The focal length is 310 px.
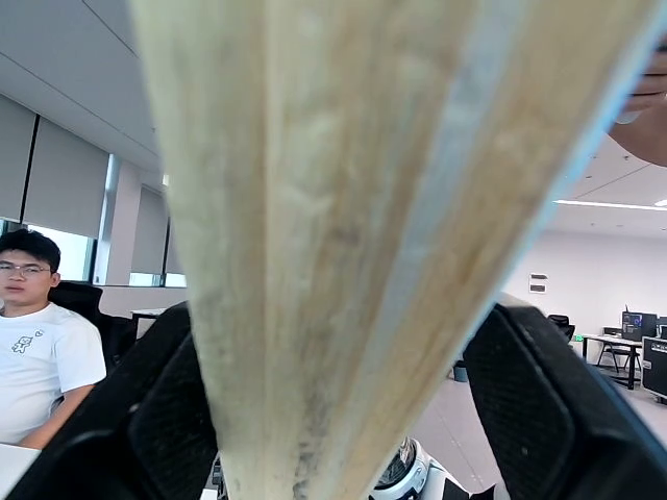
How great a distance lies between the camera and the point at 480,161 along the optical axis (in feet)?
0.15

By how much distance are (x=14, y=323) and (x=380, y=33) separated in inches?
60.42

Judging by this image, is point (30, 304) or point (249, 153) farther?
point (30, 304)

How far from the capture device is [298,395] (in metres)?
0.06

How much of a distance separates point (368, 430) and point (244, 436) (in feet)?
0.09

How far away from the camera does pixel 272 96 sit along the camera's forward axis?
41mm

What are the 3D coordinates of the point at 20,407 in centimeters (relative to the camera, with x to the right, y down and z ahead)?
(-103.9, 43.9, 99.4)

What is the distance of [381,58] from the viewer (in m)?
0.04

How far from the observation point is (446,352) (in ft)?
0.20

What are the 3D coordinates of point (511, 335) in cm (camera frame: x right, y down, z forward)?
(3.4, 1.3, 6.5)

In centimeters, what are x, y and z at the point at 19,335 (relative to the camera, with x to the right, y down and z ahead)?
(-109.5, 21.9, 105.2)

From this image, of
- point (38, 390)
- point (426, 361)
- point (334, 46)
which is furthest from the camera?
point (38, 390)

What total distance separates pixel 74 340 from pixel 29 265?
28.9 centimetres

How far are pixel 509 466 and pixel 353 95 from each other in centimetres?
7.7

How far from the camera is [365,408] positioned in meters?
0.07

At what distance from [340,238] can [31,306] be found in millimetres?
1504

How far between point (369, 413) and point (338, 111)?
0.06 meters

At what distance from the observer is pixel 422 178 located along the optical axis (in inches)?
1.78

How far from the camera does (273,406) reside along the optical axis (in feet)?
0.21

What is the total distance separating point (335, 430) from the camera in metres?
0.07

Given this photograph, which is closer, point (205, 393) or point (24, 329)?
point (205, 393)

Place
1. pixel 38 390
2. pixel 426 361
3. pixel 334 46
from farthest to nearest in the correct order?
pixel 38 390
pixel 426 361
pixel 334 46
